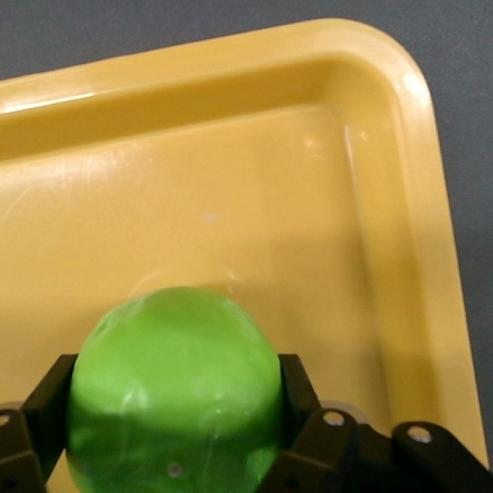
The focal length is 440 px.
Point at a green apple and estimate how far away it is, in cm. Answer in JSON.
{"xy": [173, 386], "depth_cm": 11.8}
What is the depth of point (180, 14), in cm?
18.4
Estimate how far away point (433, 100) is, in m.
0.18
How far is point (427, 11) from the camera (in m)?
0.18
